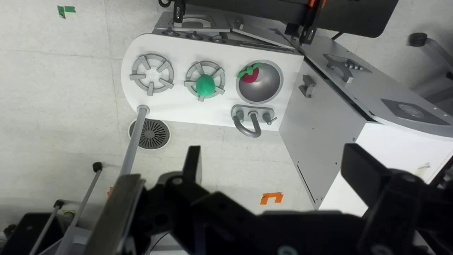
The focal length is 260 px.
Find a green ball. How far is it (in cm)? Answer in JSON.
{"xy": [205, 85], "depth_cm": 82.0}
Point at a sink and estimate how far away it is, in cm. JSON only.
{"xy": [267, 85], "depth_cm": 91.0}
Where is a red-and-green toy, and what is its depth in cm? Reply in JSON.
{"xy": [250, 76], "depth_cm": 87.9}
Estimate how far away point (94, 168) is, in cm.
162.1
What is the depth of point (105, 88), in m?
1.36
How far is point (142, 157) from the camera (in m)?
1.57
